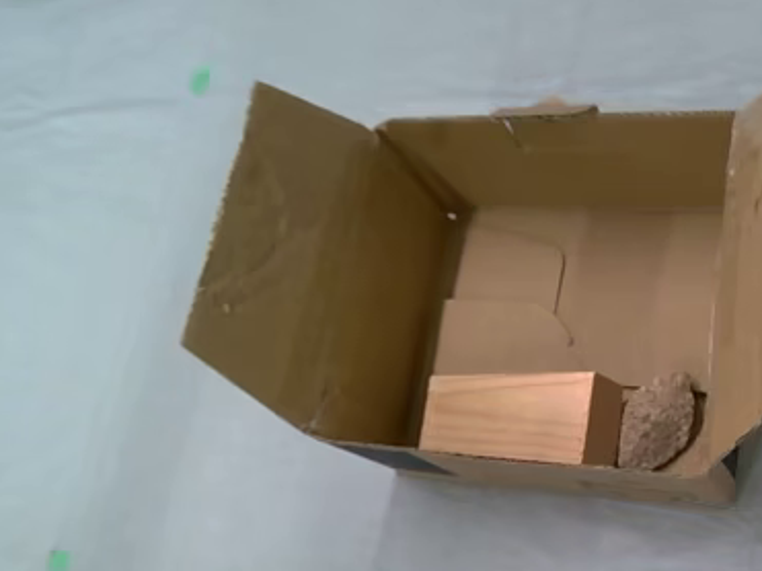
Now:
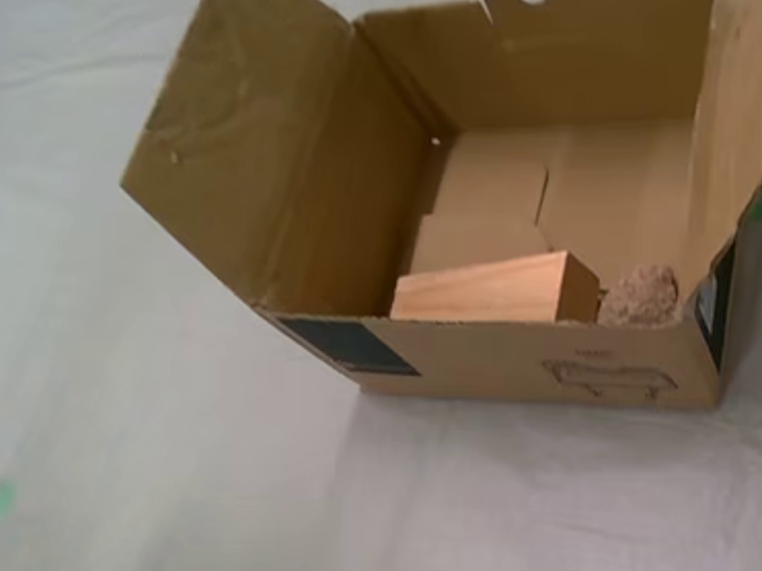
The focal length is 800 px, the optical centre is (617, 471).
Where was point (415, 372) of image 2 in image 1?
[452, 474]
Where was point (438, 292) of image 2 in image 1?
[470, 397]
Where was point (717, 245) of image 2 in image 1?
[742, 429]
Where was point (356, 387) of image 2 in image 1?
[391, 472]
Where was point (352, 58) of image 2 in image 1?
[376, 166]
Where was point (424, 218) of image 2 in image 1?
[446, 303]
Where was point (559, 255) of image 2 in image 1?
[587, 375]
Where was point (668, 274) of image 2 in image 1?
[688, 381]
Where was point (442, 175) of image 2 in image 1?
[461, 254]
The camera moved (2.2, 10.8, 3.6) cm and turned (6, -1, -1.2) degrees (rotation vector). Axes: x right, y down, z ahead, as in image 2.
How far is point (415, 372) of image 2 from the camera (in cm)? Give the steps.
Match in image 1: (452, 474)
Lens distortion: small
Without the rotation = (452, 474) rotated by (-6, 1, 1.2) degrees = (465, 555)
Disparity in y = 555 - 372 = 183 px
Pixels from centre = 555 - 471 = 84 px
Depth = (focal length * move down - pixels from centre * move ahead) / disparity = (800 * 10.8 - 84 * 3.6) / 183 = (8640 - 302.4) / 183 = 8337.6 / 183 = 45.6 cm
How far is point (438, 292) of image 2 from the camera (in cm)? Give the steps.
Match in image 1: (470, 397)
Lens distortion: small
Without the rotation = (470, 397) rotated by (-6, 1, 1.2) degrees = (486, 478)
Disparity in y = 478 - 292 = 186 px
Pixels from centre = 478 - 471 = 7 px
Depth = (focal length * move down - pixels from centre * move ahead) / disparity = (800 * 10.8 - 7 * 3.6) / 186 = (8640 - 25.2) / 186 = 8614.8 / 186 = 46.3 cm
